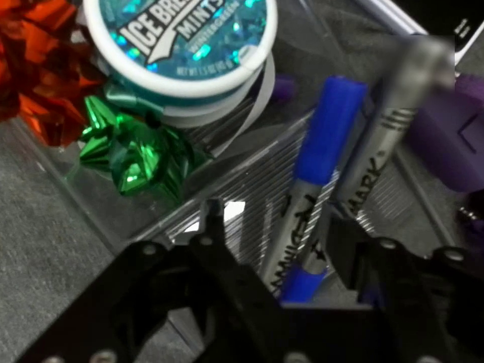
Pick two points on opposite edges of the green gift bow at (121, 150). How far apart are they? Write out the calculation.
Physical size ≈ 5.1 cm
Opposite edges: (81, 134), (187, 177)
Size in pixels = √((187 - 81)² + (177 - 134)²) = 114 px
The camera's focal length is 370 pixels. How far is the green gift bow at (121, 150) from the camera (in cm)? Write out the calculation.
Depth = focal length × physical size / size in pixels = 370 × 5.1 / 114 = 16.6 cm
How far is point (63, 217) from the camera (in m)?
0.210
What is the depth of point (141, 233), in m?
0.217
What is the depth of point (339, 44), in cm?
20.9
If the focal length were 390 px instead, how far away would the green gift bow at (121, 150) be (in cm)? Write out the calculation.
Depth = focal length × physical size / size in pixels = 390 × 5.1 / 114 = 17.4 cm
